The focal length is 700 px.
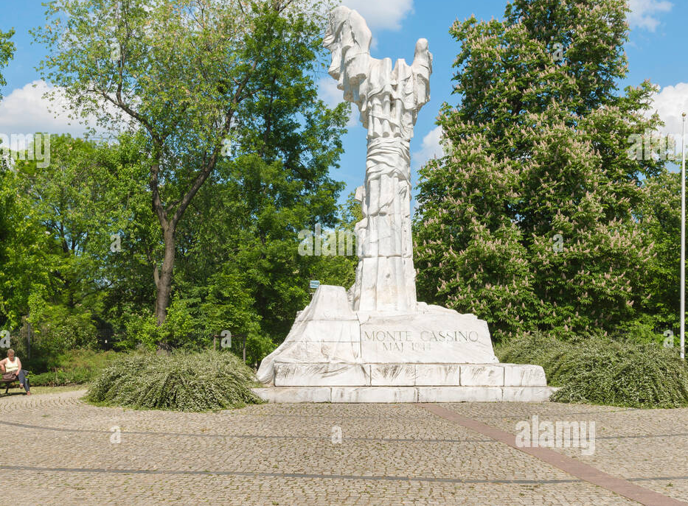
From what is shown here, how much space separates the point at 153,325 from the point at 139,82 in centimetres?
1041

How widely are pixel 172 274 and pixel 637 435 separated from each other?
22982mm

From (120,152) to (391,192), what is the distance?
15.8 metres

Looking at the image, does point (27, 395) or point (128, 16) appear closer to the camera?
point (27, 395)

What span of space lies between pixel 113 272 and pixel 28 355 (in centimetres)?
780

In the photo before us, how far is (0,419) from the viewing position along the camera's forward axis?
39.8 feet

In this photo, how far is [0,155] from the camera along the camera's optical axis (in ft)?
77.1

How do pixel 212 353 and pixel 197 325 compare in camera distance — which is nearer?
pixel 212 353

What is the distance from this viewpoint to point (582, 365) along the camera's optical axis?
52.0 ft

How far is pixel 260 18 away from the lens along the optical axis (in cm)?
3018

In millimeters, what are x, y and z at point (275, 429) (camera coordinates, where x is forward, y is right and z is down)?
(10874, -1078, 2768)

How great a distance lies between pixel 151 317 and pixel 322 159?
34.1 ft

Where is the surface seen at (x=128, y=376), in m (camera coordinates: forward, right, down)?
(14.72, -4.57, 2.62)

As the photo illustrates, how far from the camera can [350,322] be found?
15.9 m

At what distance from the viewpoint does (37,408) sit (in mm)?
13779

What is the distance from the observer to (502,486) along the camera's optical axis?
23.6 feet

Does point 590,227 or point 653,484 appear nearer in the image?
point 653,484

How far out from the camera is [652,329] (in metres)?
25.8

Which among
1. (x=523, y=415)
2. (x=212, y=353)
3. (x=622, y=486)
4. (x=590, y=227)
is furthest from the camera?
(x=590, y=227)

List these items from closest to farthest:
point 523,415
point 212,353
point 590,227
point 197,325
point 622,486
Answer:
point 622,486, point 523,415, point 212,353, point 590,227, point 197,325

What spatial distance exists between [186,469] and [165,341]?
20022mm

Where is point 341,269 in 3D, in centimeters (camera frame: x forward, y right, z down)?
(3249, -11, 76)

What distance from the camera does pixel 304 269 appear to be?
30339 mm
